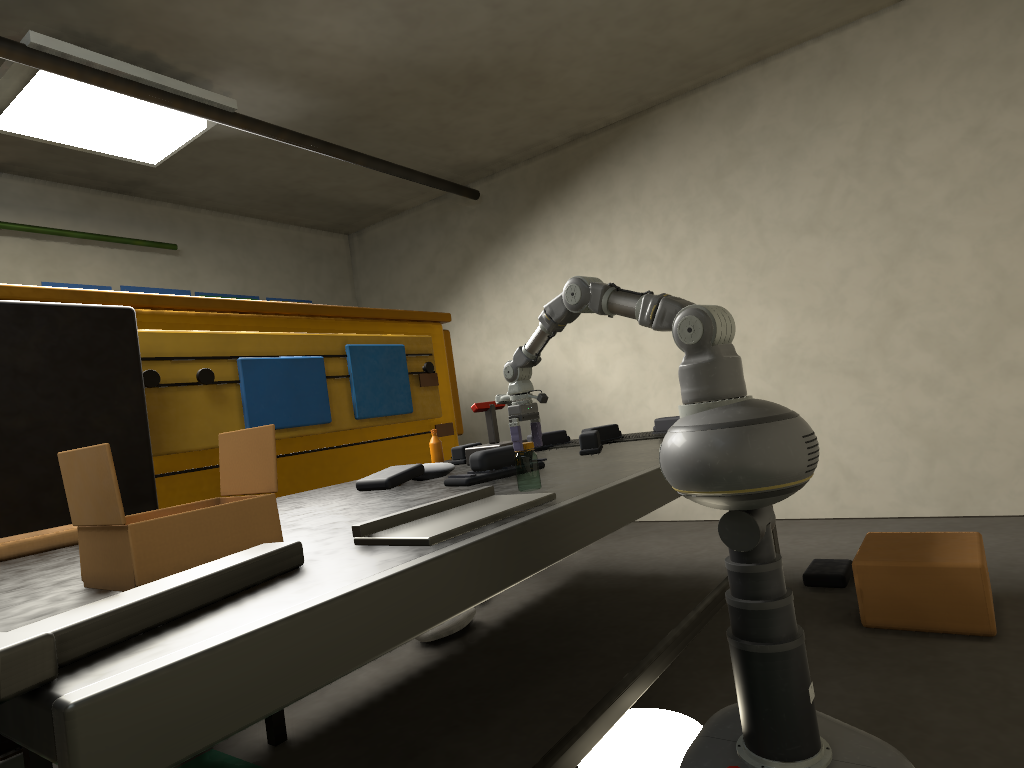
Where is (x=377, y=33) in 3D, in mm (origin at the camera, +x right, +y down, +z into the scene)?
(-791, -2062, 3724)

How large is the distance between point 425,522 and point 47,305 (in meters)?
2.114

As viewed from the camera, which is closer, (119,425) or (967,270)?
(119,425)

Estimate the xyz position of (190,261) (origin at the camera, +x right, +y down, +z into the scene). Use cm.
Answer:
(-296.0, -112.8, 582.7)

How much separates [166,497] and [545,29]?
3.494 m

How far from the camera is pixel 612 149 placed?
5.418 m

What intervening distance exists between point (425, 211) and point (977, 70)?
470.2 cm

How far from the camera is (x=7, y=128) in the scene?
12.301 ft

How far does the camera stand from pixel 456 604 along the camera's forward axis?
1167mm

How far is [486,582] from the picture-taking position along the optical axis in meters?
1.243

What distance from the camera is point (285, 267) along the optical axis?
21.828ft

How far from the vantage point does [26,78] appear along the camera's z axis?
342.0cm

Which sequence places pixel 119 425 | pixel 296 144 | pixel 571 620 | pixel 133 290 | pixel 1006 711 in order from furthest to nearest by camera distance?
pixel 133 290
pixel 296 144
pixel 571 620
pixel 119 425
pixel 1006 711

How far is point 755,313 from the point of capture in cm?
480.3

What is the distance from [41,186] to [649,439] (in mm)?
5047

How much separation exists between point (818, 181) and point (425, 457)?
3.509 m

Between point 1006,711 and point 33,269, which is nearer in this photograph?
point 1006,711

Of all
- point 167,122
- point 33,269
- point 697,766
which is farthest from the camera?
point 33,269

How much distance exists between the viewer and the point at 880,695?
6.796 ft

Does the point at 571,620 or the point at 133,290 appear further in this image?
the point at 133,290

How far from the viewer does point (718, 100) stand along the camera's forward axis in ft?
16.028

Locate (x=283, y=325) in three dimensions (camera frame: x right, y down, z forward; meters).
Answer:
(-1.452, -0.372, 4.023)

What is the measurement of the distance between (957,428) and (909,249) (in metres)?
1.214
